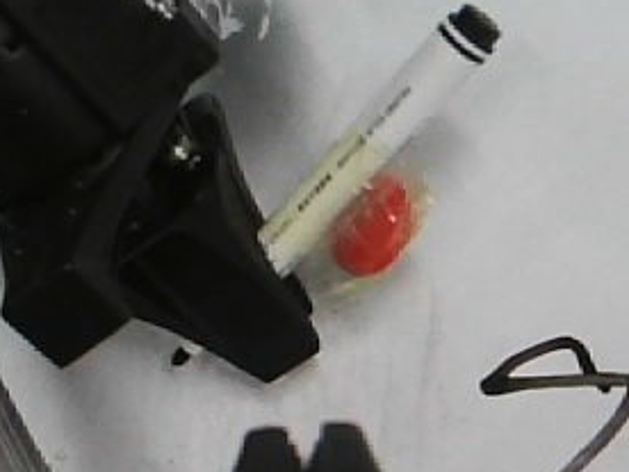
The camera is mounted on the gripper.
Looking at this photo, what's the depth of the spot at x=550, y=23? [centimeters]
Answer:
Approximately 32 cm.
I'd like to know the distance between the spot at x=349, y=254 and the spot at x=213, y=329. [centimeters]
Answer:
Approximately 5 cm.
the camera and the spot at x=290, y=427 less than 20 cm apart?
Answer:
No.
